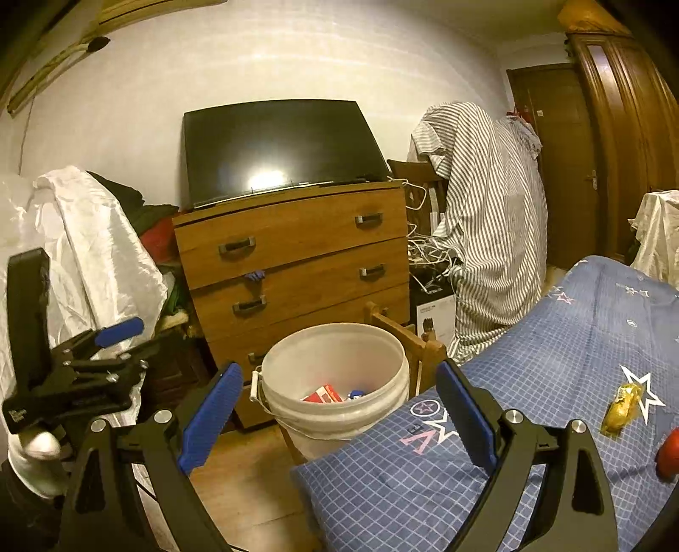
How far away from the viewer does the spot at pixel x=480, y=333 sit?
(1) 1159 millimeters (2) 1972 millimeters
1

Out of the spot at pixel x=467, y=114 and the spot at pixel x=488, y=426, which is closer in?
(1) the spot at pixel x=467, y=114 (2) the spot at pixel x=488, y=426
2

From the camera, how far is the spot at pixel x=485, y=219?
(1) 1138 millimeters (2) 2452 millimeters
1

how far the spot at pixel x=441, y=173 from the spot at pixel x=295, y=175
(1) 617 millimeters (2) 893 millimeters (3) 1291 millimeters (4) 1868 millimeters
2

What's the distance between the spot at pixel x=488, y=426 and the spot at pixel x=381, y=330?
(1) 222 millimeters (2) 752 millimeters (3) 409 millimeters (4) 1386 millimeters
3

